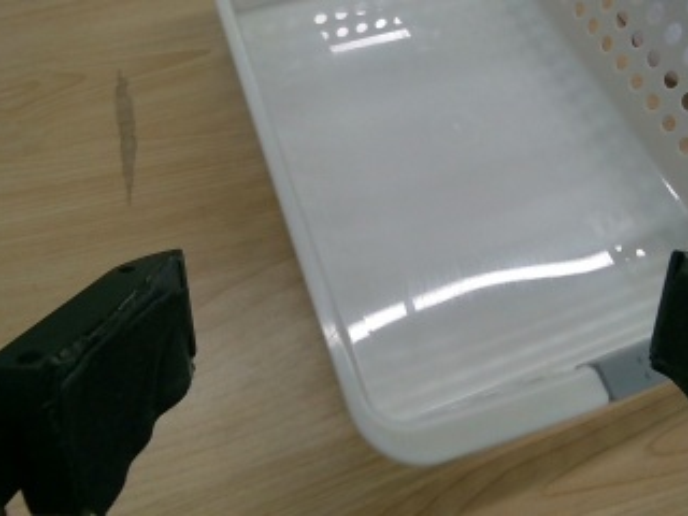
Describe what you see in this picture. A plastic basket with rounded corners sits on a surface with a wood grain pattern, and nothing is inside the part of it that shows. Two gripper fingers reach in from the left and right edges of the view. Bright reflections of light shine on the basket's smooth base.
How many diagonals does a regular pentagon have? A regular pentagon has five diagonals.
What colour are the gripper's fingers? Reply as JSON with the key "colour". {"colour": "black"}
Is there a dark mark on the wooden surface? Yes, there is one.
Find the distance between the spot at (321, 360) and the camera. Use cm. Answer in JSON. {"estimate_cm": 20.3}
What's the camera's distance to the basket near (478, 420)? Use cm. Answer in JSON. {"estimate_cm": 11.7}
